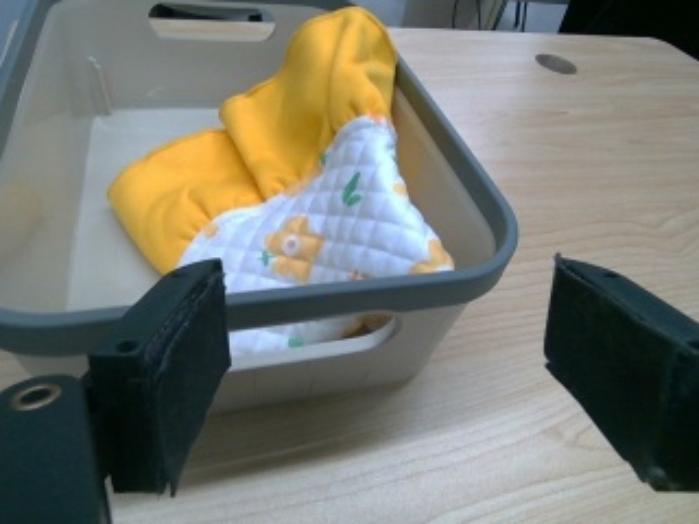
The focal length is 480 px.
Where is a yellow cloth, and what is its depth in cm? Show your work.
Location: (221, 169)
Edge pixels: (132, 235), (388, 37)
Apparent span = √((388 - 132)² + (235 - 37)²) = 324 px
Actual span ≈ 16.9 cm
Distance from the camera = focal length · actual span / apparent span = 480 · 16.9 / 324 = 25.0 cm
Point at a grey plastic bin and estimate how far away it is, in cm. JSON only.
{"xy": [112, 84], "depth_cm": 32.5}
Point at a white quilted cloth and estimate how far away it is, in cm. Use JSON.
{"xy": [337, 232], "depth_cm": 20.5}
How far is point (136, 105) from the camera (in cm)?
34.2
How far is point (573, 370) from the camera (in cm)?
9.2
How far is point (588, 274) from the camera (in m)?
0.089
